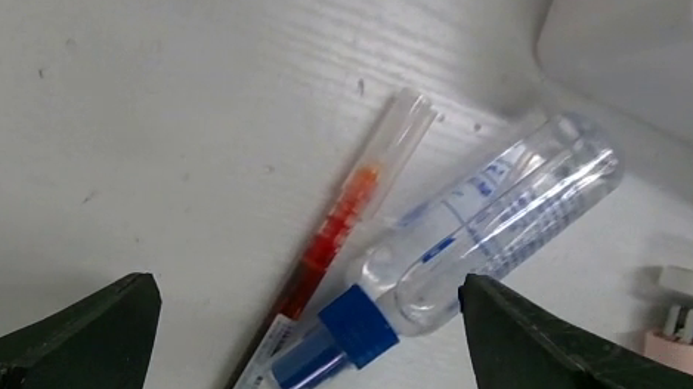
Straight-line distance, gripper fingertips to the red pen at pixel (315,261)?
~3.8 centimeters.
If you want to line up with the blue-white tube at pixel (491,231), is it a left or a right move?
Right.
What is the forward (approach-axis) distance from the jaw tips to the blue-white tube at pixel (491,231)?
~3.4 centimeters.
